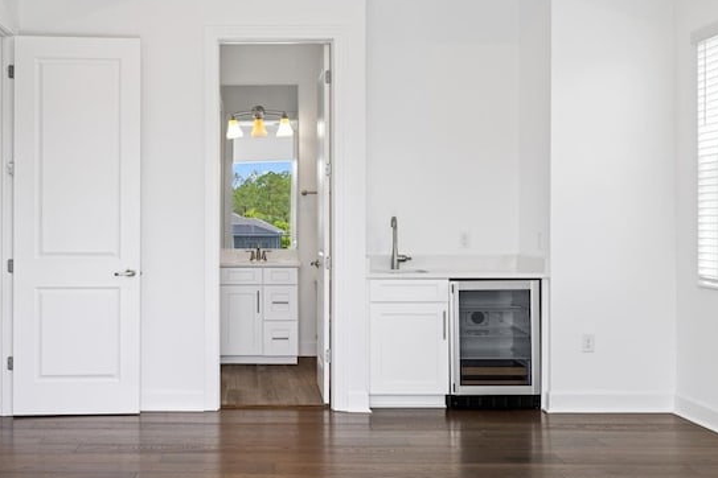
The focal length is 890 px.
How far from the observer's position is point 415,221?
607cm

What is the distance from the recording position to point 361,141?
549 cm

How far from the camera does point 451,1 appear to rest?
236 inches

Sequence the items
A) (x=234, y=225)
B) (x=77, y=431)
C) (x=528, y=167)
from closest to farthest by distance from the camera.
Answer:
(x=77, y=431)
(x=528, y=167)
(x=234, y=225)

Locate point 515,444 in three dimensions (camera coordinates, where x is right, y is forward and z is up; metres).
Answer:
(0.81, 4.60, -1.06)

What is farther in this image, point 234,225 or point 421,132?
point 234,225

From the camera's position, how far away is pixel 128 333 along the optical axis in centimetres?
533

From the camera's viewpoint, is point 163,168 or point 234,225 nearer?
point 163,168

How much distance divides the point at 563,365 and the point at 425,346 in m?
0.85

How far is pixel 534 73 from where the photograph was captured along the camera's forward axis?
18.6 ft

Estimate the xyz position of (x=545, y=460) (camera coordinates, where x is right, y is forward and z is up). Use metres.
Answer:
(0.90, 4.29, -1.07)

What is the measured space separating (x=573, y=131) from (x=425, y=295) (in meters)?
1.35

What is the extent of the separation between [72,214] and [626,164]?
3.35m

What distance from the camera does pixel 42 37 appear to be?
5.25m

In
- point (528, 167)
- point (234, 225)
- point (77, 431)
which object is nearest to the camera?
point (77, 431)

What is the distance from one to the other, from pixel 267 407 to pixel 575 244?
7.03 feet

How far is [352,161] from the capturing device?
216 inches

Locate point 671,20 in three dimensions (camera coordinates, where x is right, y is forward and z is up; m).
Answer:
(1.91, 5.37, 1.34)

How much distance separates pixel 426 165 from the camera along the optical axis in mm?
6048

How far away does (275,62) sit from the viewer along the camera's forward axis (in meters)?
7.52

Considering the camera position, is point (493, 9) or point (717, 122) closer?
point (717, 122)

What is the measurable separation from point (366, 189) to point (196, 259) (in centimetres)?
128

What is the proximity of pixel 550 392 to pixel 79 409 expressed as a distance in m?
2.82
